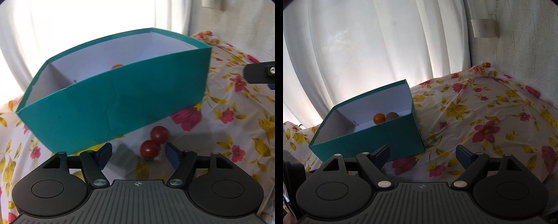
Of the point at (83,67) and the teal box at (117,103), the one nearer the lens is the teal box at (117,103).
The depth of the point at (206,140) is 0.173 m.
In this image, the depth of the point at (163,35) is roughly 0.261 m.
